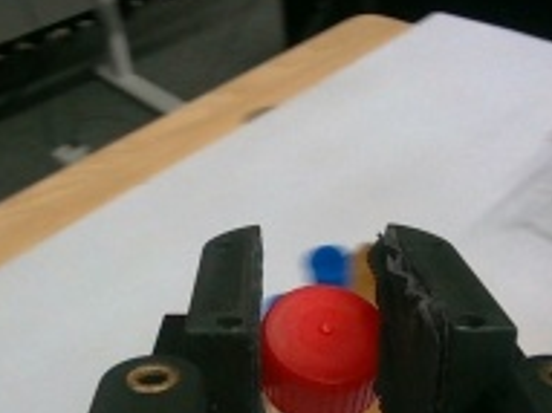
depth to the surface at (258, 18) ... 229cm
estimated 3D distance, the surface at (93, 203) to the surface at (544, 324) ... 34cm
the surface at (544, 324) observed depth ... 35cm
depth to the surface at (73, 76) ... 204cm
